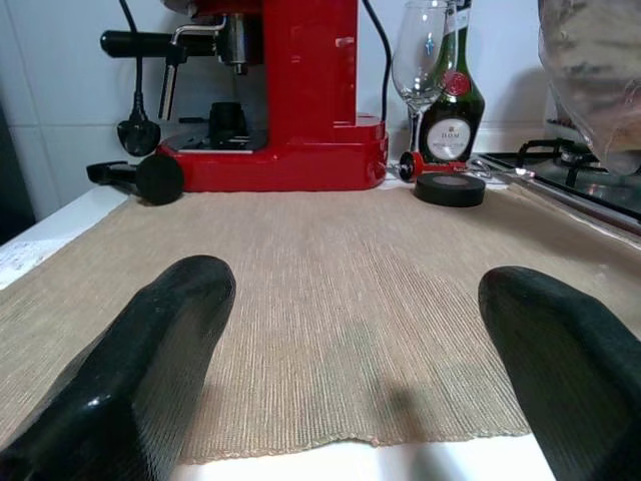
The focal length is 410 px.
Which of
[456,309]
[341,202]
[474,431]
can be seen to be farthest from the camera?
[341,202]

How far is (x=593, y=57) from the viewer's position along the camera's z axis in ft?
0.799

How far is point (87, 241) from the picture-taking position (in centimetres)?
31.2

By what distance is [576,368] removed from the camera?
0.218ft

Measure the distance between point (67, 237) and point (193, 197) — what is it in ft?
0.409

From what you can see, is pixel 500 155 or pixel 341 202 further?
pixel 500 155

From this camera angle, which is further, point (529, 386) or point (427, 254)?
point (427, 254)

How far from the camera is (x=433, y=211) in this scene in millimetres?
382

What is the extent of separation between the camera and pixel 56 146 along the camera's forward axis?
0.595 meters

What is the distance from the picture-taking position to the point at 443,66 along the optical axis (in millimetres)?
506

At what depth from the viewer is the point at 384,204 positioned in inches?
15.84

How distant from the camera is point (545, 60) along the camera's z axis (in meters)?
0.272

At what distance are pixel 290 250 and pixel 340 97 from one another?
209 mm

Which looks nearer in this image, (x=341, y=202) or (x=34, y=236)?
(x=34, y=236)

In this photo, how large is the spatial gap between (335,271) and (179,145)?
0.294 meters

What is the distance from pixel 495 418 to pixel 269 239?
0.206m

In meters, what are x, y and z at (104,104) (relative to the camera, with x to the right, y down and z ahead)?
(-0.312, -0.196, 0.577)

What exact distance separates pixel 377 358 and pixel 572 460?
0.401 feet

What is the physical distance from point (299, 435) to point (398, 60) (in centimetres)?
46.1

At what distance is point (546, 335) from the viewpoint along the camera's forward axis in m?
0.075

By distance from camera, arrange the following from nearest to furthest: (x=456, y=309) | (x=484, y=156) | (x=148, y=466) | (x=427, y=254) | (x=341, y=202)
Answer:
(x=148, y=466)
(x=456, y=309)
(x=427, y=254)
(x=341, y=202)
(x=484, y=156)

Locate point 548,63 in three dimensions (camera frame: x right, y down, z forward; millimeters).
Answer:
(153, -120, 270)

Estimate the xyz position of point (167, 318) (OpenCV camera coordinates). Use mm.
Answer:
(-26, 13, 68)
